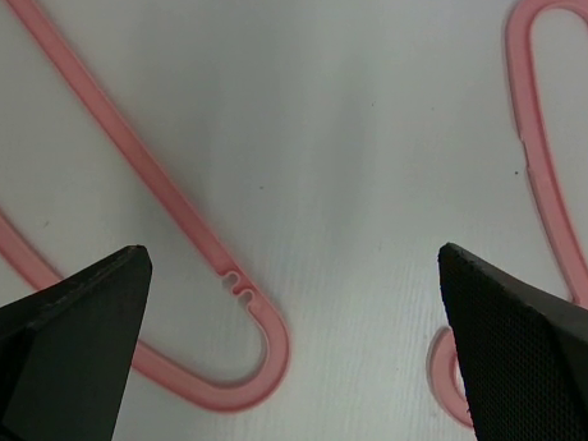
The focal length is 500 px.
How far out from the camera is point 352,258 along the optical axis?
0.327 m

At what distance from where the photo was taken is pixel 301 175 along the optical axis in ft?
1.063

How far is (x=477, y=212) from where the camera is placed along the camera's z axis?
0.334 metres

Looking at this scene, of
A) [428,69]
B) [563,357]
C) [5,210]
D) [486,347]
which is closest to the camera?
[563,357]

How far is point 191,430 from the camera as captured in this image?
0.319m

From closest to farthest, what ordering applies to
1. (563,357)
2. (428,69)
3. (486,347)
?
(563,357), (486,347), (428,69)

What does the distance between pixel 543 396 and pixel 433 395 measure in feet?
0.861

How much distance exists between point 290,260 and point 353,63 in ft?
0.446

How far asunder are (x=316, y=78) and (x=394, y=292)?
0.488 ft

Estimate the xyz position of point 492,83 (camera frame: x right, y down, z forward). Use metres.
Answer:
(0.135, -0.093, 0.335)

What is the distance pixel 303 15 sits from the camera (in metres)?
0.324

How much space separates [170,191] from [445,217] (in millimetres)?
180

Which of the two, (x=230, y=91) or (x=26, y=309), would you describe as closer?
(x=26, y=309)

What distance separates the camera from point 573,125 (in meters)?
0.339

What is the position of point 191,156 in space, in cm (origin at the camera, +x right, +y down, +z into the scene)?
(-6.6, -4.1, 31.8)

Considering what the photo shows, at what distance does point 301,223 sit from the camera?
1.063 feet

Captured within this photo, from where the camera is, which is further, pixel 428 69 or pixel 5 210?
pixel 428 69

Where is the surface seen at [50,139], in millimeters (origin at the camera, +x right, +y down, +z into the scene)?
(-154, -51, 310)

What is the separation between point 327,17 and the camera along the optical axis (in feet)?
1.067

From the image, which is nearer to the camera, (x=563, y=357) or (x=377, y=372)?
(x=563, y=357)

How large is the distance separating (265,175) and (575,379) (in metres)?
0.257

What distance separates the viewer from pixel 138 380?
1.032 feet

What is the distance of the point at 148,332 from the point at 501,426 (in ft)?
0.819
